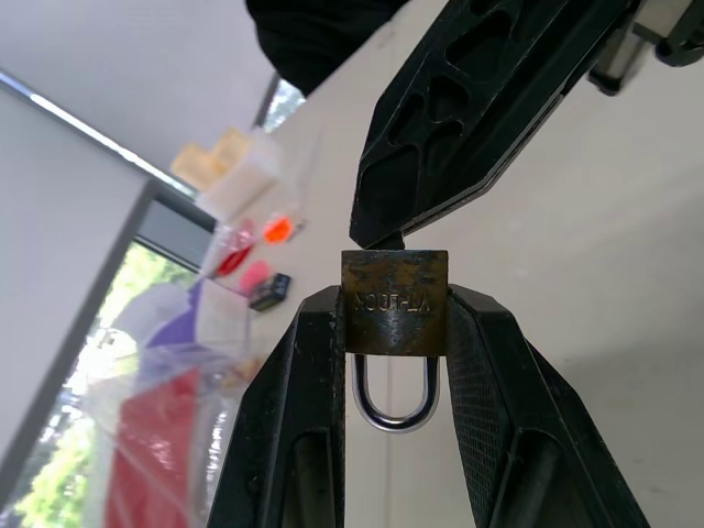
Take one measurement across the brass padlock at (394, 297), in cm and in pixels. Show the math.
Real size ≈ 2.2 cm
Opposite edges: (394, 251), (394, 355)
Apparent size = 355 - 251 = 104 px
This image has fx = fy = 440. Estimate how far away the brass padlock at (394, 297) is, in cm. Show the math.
Distance from the camera = focal length * real size / apparent size = 440 * 2.2 / 104 = 9.3 cm
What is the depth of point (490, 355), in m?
0.067
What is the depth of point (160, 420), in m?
0.310
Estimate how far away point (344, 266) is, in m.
0.096
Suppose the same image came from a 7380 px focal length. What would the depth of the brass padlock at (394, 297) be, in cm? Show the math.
Distance from the camera = focal length * real size / apparent size = 7380 * 2.2 / 104 = 156.1 cm
